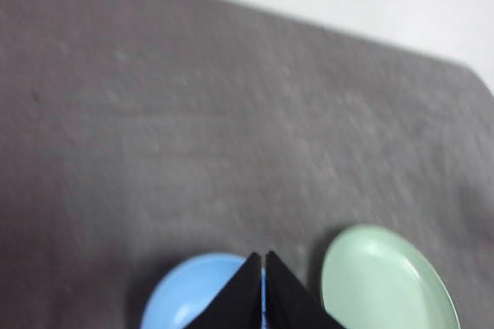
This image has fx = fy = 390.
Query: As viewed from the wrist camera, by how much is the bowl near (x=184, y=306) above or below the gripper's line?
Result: Offset is 16.7 cm down.
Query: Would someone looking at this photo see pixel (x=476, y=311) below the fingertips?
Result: Yes.
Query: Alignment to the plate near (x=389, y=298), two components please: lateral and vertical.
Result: I'd say 15.2 cm right and 24.5 cm down.
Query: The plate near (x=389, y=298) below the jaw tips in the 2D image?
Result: Yes.
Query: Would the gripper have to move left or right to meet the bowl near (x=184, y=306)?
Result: Confirmed: left.
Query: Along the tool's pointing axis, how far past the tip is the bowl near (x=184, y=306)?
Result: About 18.1 cm, forward only.
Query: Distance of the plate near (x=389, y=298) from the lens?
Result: 48.1 cm, roughly.
